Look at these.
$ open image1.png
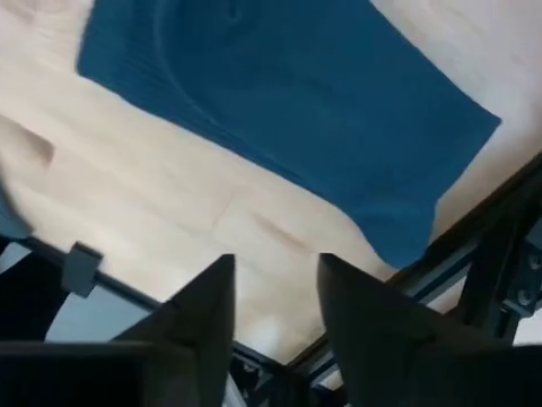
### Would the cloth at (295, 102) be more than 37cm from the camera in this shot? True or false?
False.

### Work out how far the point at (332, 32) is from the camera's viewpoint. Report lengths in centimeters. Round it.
19cm.

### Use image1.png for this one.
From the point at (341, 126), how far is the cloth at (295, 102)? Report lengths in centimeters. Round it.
3cm.

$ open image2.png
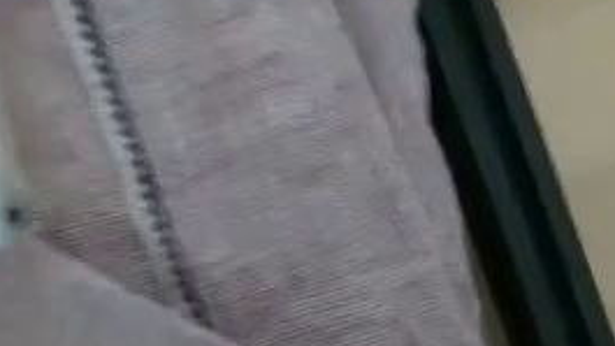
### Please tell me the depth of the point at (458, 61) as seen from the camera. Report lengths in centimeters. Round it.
23cm.

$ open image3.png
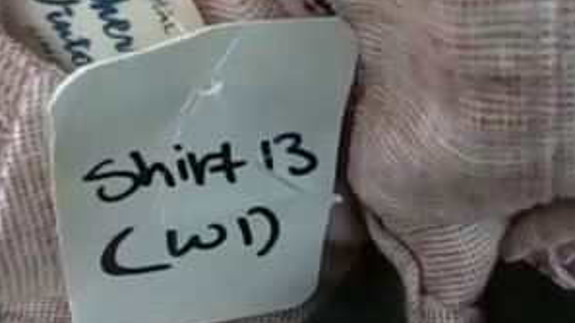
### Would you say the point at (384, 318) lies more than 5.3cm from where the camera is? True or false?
True.

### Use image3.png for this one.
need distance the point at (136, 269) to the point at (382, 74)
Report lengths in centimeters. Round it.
5cm.

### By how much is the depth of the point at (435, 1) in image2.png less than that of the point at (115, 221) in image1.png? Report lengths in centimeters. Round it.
5cm.

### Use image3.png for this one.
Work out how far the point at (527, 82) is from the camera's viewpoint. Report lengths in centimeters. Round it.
8cm.

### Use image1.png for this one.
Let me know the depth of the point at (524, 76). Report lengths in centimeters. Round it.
20cm.

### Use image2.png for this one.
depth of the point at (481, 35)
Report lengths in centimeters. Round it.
23cm.

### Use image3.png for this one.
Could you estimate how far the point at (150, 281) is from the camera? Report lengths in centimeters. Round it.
10cm.

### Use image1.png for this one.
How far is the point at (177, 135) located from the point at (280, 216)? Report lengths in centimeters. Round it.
9cm.

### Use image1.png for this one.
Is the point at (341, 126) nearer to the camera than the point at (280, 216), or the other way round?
The point at (341, 126).

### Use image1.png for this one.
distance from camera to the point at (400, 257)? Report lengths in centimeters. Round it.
25cm.

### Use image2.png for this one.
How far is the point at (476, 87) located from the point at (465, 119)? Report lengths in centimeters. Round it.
1cm.

